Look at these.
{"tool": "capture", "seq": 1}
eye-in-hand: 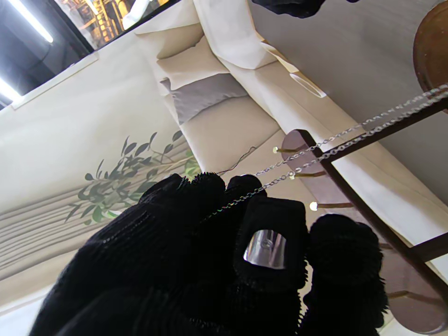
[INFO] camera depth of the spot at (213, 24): 88 cm
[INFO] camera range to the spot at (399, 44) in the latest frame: 36 cm
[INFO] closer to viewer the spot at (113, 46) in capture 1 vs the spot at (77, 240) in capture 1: the spot at (77, 240) in capture 1
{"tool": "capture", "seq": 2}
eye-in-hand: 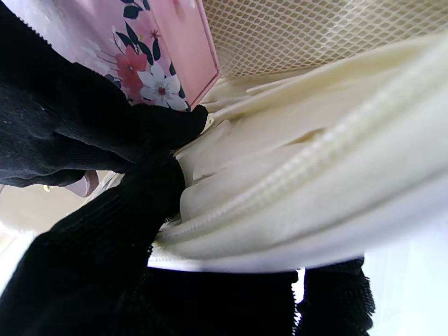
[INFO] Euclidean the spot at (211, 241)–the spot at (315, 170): 4 cm
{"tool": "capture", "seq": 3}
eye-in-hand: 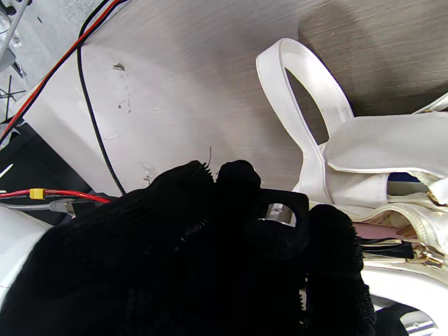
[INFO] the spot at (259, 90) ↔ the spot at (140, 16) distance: 14 cm
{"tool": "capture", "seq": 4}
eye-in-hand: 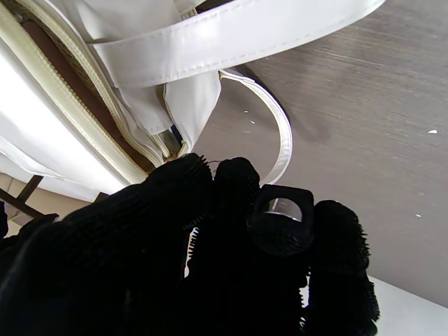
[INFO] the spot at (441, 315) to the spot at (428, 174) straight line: 47 cm
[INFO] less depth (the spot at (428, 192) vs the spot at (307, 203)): the spot at (307, 203)
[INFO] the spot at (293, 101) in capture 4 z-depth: 19 cm
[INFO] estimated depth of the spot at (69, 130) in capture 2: 8 cm
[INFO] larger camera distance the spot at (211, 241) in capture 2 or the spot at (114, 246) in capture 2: the spot at (211, 241) in capture 2
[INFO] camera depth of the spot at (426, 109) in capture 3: 19 cm
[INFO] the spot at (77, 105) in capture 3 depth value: 49 cm
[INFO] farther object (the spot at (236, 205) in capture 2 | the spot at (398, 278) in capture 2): the spot at (398, 278) in capture 2
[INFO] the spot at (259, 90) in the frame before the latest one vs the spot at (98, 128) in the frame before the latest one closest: the spot at (259, 90) in the frame before the latest one
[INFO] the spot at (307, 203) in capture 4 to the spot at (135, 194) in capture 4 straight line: 6 cm
